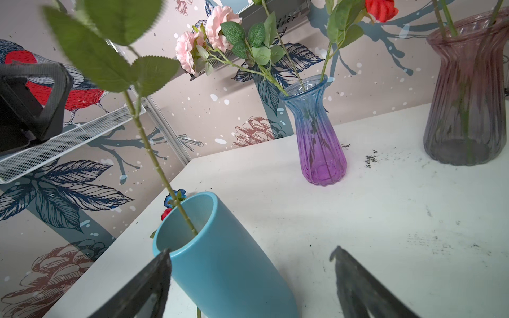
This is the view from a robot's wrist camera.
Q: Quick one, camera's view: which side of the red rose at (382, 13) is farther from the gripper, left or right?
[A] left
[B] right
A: [B]
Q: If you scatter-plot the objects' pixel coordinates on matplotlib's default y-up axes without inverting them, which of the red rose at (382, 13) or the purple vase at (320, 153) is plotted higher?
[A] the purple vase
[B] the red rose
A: [A]
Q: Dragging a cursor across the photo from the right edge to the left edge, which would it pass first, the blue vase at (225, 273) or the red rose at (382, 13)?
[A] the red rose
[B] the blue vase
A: [A]
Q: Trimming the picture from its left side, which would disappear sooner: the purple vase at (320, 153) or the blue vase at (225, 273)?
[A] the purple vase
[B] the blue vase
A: [B]
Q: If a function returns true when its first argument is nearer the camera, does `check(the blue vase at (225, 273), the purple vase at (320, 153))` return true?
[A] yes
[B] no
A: [A]
